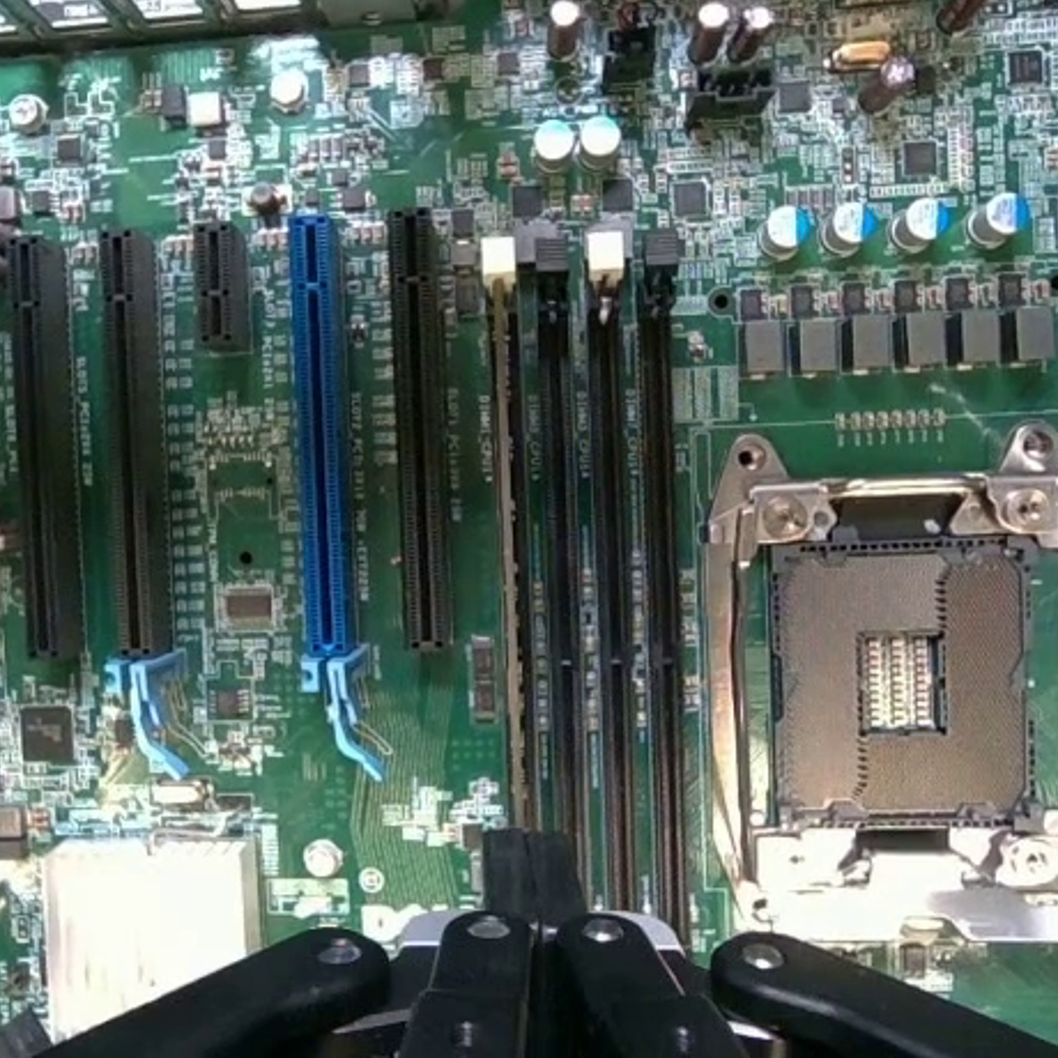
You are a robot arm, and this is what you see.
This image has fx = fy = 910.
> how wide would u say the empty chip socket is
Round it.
It's about 5cm across.
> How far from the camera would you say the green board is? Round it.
About 20cm from the camera.
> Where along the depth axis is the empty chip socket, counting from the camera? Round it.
Somewhere near 18cm.
